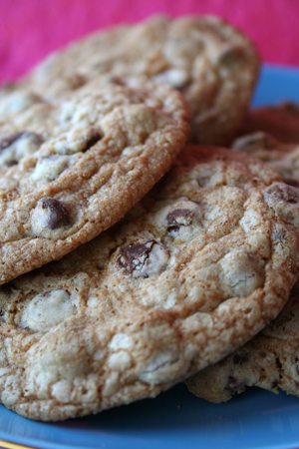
(1) Find the difference in distance from the camera, the chocolate chip cookie at (166, 62) versus the chocolate chip at (144, 258).
Solution: Approximately 7.9 cm.
(2) For this photo, is the spot at pixel (200, 59) or the spot at pixel (206, 321) closer to the camera?
Solution: the spot at pixel (206, 321)
(3) How much distance separates the camera from the melted chocolate chip at (135, 255)?
Solution: Depth: 16.2 cm.
(4) Let me check the distance from the chocolate chip cookie at (166, 62) to the chocolate chip at (144, 258).
Solution: Around 10.2 cm.
(5) From the camera's point of view, which is nearer: the spot at pixel (220, 91) or the spot at pixel (58, 194)?
Solution: The spot at pixel (58, 194).
(6) What's the distance between the spot at pixel (220, 91) and the melted chocolate chip at (135, 255)?
Solution: Around 9.2 cm, point to point.
